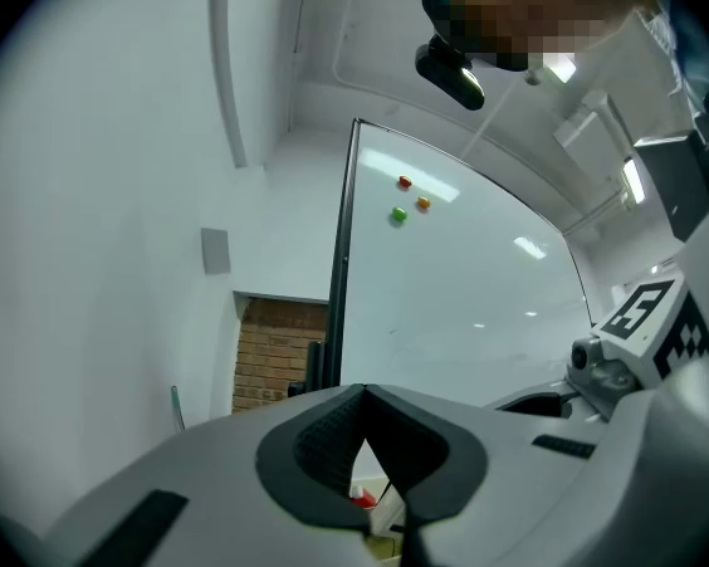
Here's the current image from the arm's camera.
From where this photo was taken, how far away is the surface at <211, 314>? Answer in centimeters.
74.6 cm, roughly.

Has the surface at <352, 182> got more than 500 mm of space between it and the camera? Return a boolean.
false

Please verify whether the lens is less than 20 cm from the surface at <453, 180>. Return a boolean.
false

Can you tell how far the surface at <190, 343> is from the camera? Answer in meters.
Approximately 0.670 m.

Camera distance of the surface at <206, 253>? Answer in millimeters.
That's 777 mm.

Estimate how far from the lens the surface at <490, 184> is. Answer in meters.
0.517 m, roughly.

